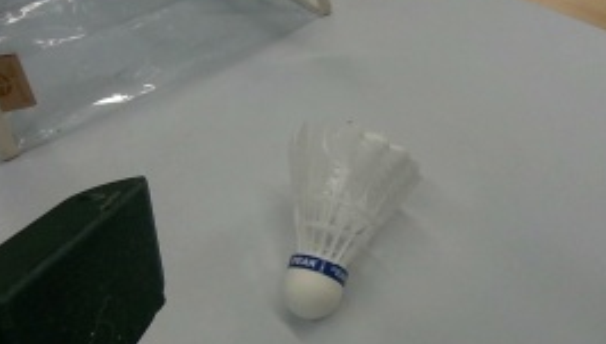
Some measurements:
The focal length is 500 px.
**Question:** Give me the direct distance from the surface at <465, 301> to the white shuttlecock at <340, 217>. [inches]
**Answer:** 2.7in.

**Question:** How far does the surface at <557, 233> sit from the surface at <283, 158> (inches)?
**Answer:** 6.0in.

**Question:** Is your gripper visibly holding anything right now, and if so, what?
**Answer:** Nothing that I can see.

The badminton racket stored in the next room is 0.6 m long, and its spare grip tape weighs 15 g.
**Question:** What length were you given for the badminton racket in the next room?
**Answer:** 0.6 m

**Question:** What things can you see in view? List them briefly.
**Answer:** Shuttlecock, clear plastic item, dark green block-like shape, pale surface.

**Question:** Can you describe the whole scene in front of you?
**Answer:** A white shuttlecock with a blue band lies on a plain, pale surface. Part of a clear plastic item with a small brown patch is at the upper left, and a dark green, block-like shape comes in from the left edge.

**Question:** distance from camera to the white shuttlecock at <340, 217> (inches)?
**Answer:** 8.3in.

